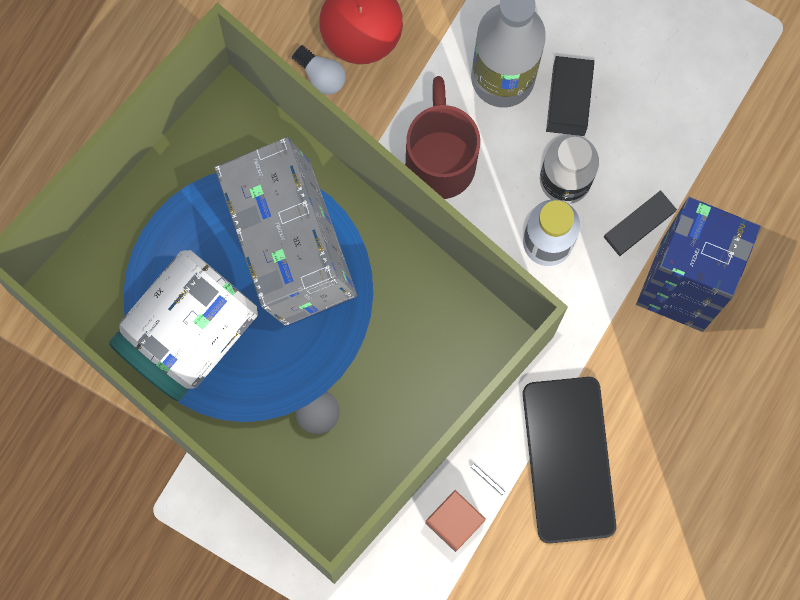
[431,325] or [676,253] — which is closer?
[676,253]

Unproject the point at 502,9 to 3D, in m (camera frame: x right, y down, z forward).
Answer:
(0.086, -0.243, 1.998)

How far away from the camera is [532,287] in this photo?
202.6cm

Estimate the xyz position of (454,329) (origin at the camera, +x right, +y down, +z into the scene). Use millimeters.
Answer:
(50, 27, 2183)

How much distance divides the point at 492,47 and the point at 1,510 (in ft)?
4.045

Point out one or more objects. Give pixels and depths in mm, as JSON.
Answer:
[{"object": "block", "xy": [455, 520], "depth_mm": 2119}, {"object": "ball", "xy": [319, 414], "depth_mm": 2129}]

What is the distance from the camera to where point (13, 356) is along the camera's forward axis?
3073mm

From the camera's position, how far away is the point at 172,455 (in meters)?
3.054

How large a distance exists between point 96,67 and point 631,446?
606mm

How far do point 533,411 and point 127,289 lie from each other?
38.5 cm

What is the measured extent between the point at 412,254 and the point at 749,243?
339mm

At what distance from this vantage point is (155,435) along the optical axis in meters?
3.058

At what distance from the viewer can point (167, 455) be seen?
3054mm

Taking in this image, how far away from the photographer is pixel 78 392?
306.6 cm

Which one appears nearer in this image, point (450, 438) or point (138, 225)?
point (450, 438)

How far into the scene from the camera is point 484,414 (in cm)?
216.6

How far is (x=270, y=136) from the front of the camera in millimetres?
2212

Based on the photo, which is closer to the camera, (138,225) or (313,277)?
(313,277)
